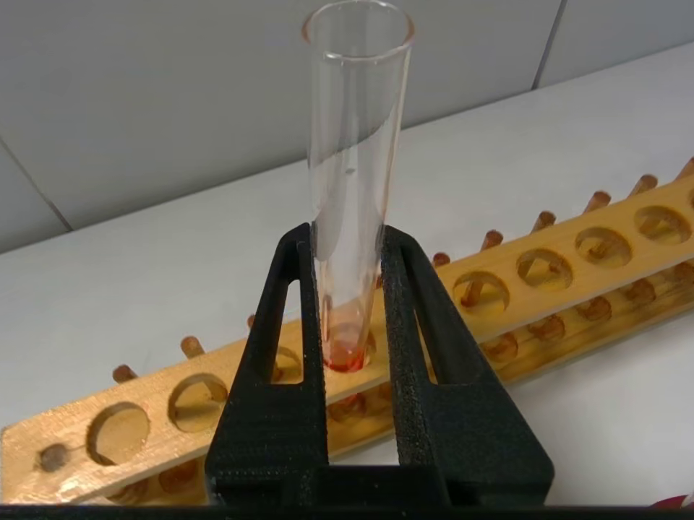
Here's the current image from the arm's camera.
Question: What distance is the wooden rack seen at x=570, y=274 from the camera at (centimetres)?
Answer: 19.8 cm.

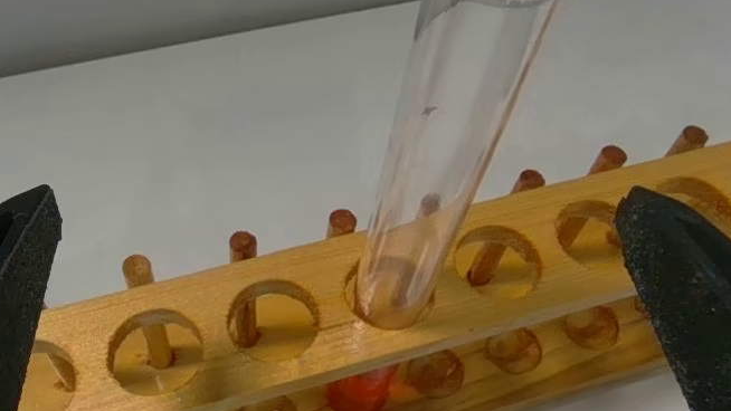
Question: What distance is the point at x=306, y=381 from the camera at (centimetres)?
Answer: 16.6 cm.

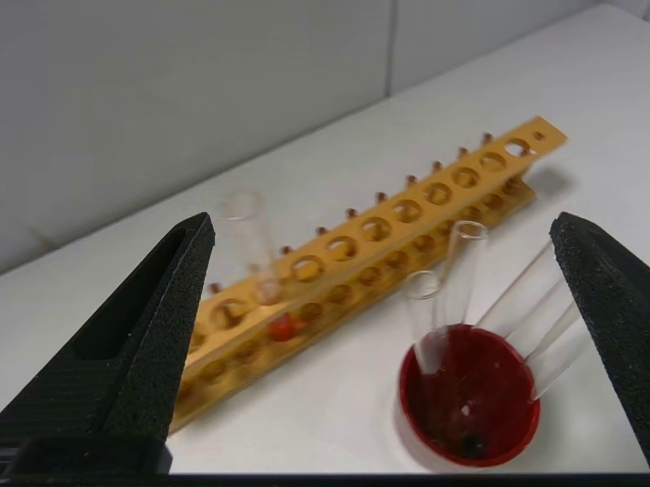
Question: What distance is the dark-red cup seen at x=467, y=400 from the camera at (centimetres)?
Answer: 28.8 cm.

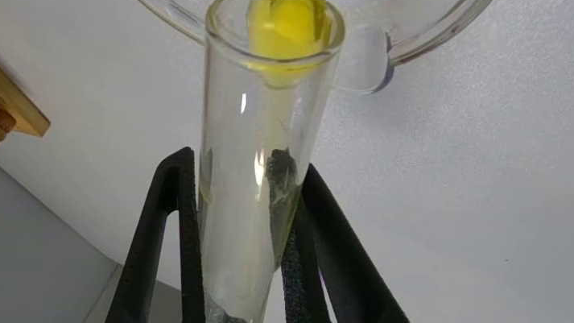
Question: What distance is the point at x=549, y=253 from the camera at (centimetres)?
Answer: 22.4 cm.

